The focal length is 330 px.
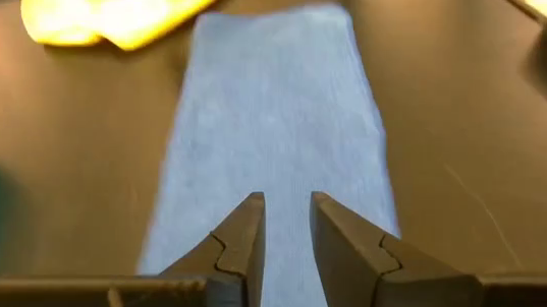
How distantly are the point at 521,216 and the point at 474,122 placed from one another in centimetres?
6.7

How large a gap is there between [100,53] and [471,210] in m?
0.358

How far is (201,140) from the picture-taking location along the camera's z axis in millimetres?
249

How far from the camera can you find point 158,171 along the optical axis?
0.238 meters

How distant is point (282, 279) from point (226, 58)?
20.1cm

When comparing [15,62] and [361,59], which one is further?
[15,62]

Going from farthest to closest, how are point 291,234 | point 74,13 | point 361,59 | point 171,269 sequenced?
point 74,13 > point 361,59 > point 291,234 > point 171,269

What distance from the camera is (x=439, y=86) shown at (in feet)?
0.802

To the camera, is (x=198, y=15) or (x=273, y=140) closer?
(x=273, y=140)

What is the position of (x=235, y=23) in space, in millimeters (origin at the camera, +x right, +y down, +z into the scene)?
(-38, -130, 328)

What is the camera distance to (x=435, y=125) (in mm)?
226

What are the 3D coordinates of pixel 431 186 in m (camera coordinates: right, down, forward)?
(0.095, 0.020, 0.202)

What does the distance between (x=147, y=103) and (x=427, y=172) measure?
22.6 cm

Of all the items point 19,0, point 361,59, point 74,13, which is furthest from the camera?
point 19,0

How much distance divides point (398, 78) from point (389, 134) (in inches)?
2.16

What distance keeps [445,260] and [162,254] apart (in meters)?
0.162

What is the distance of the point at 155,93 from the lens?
0.949ft

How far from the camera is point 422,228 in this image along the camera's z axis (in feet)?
0.620

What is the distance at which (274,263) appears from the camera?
189mm

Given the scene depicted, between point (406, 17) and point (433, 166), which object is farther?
point (406, 17)

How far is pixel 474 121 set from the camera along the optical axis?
224 millimetres

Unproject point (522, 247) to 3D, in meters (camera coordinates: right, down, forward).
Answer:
(0.129, 0.049, 0.176)

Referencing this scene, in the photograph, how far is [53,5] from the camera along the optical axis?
0.332m
